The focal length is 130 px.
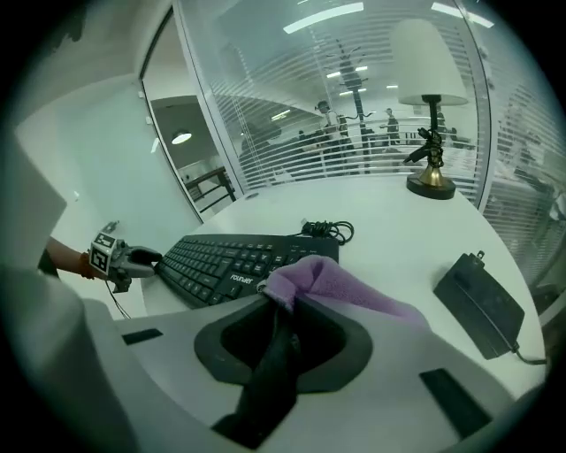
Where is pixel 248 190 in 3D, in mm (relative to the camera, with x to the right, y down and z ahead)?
(-202, -204, 716)

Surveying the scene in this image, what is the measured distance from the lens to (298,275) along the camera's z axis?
0.360 ft

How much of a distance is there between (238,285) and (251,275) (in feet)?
0.07

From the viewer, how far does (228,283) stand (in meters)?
0.17

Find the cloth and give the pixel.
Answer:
[344, 287]

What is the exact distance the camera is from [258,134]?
1.656 ft

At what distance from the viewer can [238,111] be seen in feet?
1.54

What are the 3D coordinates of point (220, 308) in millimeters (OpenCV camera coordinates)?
(-40, 50, 70)

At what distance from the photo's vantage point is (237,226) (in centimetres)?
35.6

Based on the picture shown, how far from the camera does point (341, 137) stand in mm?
376

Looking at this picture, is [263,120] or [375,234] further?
[263,120]

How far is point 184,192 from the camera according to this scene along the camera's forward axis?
46.48 inches

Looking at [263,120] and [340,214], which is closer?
[340,214]

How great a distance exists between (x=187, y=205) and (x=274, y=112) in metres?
1.30

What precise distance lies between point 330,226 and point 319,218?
77mm

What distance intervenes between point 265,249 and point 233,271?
56 mm

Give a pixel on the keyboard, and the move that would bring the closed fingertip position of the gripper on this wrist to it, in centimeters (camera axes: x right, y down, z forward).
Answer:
(230,256), offset (-8.5, -0.5, 10.5)

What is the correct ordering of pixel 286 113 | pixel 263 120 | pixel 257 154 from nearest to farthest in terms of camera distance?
pixel 286 113 < pixel 263 120 < pixel 257 154

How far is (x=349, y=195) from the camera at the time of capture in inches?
12.59
